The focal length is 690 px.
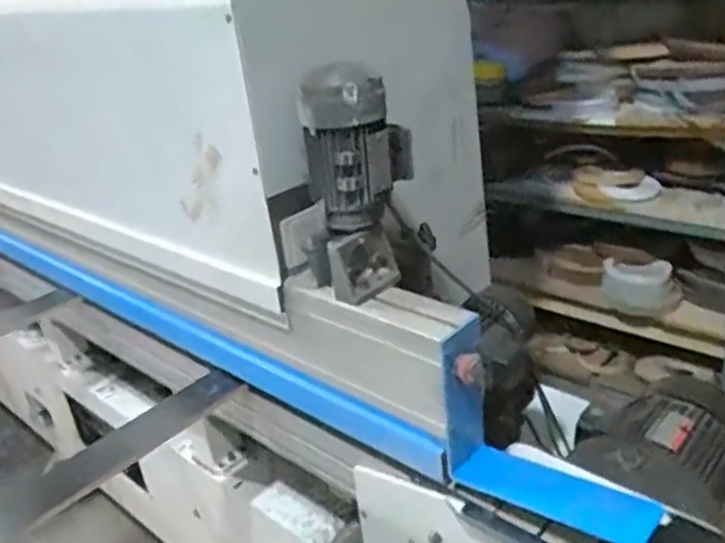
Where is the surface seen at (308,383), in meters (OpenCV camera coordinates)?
(-0.084, 0.172, 1.062)

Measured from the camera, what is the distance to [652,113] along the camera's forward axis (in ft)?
6.423

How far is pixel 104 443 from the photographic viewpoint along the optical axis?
111.5 cm

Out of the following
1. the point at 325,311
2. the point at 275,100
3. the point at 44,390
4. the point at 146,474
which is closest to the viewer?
the point at 275,100

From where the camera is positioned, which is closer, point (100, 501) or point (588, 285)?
point (100, 501)

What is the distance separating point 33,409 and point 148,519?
75.5 cm

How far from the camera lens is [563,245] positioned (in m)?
2.349

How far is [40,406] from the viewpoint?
226.2 centimetres

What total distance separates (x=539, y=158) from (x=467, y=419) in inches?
60.75

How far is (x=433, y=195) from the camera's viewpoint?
1227 mm

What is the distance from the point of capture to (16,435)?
8.232 feet

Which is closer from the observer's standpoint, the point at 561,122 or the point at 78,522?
the point at 78,522

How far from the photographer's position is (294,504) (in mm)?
1339

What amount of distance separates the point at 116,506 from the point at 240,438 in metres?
0.714

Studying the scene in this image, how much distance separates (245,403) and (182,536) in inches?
25.68

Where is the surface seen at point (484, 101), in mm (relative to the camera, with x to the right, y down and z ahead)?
(393, -545, 2212)

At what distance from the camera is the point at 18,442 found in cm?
249.0

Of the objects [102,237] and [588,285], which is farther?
[588,285]

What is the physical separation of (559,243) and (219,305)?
1.527 m

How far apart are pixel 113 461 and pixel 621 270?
5.650 feet

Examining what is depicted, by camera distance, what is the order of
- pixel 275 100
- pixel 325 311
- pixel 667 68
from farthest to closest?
pixel 667 68
pixel 325 311
pixel 275 100

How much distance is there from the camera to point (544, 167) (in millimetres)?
2264

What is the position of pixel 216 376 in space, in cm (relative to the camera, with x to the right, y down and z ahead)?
(-25.8, 18.5, 121.3)
